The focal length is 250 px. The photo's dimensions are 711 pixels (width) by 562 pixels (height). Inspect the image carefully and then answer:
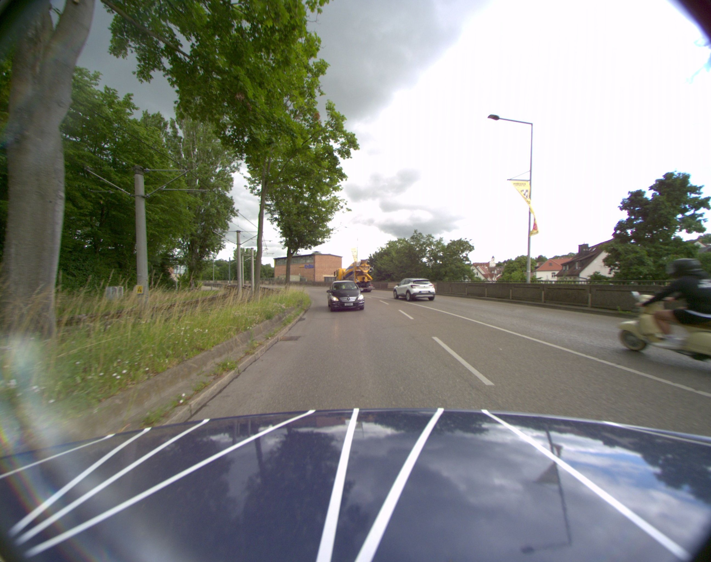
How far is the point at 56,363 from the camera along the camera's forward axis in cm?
278

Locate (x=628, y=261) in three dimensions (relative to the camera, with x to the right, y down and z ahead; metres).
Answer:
(13.96, -1.13, 12.83)

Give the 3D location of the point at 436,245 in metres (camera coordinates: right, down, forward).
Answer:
(11.12, -5.33, 34.92)

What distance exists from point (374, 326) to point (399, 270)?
2981 cm

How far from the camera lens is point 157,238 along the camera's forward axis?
22.1 meters

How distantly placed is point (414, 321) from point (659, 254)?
14.4 meters

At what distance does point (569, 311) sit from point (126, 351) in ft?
43.2

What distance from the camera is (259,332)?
22.1 ft

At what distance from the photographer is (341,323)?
32.1 ft

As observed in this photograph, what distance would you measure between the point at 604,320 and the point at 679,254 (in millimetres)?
9348

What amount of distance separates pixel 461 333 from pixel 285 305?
22.2ft

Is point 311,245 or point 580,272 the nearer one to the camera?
point 311,245

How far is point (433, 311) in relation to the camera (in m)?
12.3

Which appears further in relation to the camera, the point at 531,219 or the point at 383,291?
the point at 383,291

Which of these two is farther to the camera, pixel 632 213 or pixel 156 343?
pixel 632 213

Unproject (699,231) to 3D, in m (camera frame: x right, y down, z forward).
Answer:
(17.59, -2.69, 12.82)

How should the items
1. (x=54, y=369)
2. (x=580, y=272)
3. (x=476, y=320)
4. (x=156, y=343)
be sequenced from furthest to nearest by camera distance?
(x=580, y=272), (x=476, y=320), (x=156, y=343), (x=54, y=369)

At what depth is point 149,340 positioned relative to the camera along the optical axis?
145 inches

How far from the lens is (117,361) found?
119 inches

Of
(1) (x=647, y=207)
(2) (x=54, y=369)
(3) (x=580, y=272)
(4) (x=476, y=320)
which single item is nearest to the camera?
(2) (x=54, y=369)

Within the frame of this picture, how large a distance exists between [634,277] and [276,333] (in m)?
17.4

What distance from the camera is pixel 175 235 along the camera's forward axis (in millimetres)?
24122

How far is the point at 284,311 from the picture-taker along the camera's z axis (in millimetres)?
9285
